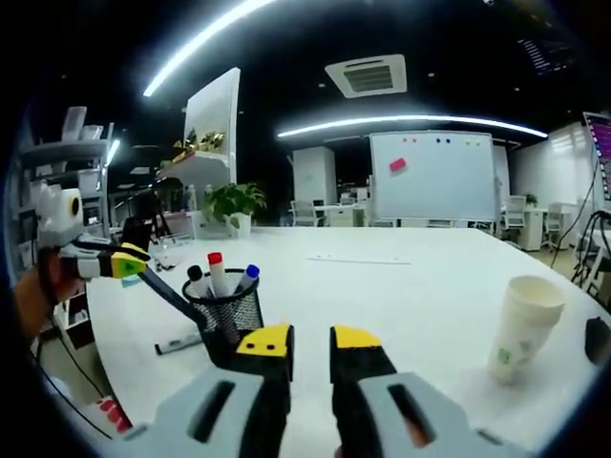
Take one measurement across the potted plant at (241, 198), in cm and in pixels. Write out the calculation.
Actual size ≈ 26.7 cm
Edges: (224, 221), (254, 183)
Size in the image = √((254 − 224)² + (221 − 183)²) = 48 px
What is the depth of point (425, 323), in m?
0.231
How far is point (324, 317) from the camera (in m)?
0.289
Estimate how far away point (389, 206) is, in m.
1.262
